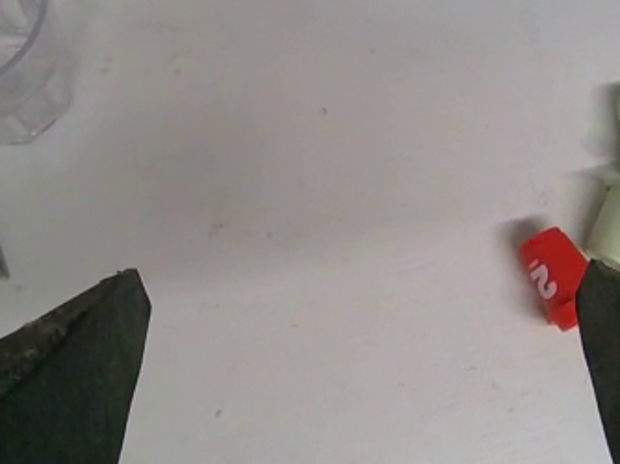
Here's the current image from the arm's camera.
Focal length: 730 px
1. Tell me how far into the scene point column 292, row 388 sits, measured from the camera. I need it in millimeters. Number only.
356
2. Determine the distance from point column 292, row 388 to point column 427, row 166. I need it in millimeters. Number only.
133
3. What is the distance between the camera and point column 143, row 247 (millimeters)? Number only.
364
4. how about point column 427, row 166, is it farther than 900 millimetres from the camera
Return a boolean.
false
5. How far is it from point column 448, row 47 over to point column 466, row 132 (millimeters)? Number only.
51
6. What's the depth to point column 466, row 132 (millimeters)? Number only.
388
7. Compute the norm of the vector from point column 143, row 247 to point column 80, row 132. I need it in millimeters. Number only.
70
